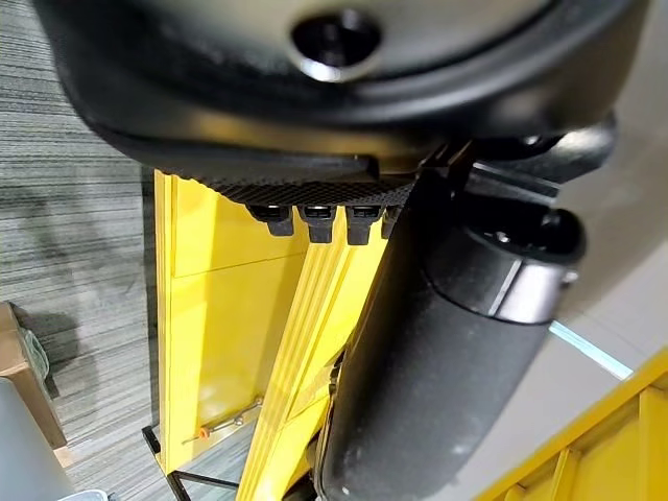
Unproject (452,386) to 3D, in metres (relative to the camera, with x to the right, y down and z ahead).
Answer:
(0.023, 0.027, 0.069)

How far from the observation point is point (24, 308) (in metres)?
0.669

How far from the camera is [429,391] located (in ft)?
0.233

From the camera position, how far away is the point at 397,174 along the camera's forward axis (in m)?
0.067

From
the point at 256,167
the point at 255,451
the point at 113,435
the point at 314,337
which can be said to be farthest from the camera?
the point at 113,435

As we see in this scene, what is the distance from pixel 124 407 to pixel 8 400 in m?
0.606

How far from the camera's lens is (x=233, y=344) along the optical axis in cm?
91.6

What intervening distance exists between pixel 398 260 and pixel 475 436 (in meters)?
0.047

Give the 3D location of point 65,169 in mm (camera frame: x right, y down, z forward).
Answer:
(-533, -178, 595)

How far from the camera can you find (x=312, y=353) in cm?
40.5

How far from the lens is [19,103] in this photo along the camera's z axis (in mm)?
503

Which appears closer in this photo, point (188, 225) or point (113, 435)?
point (188, 225)

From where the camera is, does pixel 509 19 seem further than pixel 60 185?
No

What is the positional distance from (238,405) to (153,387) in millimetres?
285

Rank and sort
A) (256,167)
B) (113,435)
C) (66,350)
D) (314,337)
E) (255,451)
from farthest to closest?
(113,435) > (66,350) > (255,451) > (314,337) > (256,167)

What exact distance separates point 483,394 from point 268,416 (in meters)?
0.514

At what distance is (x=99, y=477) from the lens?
3.708 ft

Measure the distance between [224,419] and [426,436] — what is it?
124.5 cm

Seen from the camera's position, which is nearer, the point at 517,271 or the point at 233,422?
the point at 517,271

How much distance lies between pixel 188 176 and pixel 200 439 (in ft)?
4.218

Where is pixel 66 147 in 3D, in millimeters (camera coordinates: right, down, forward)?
(-516, -213, 577)

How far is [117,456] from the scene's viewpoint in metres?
1.135

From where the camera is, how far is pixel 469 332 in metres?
0.062
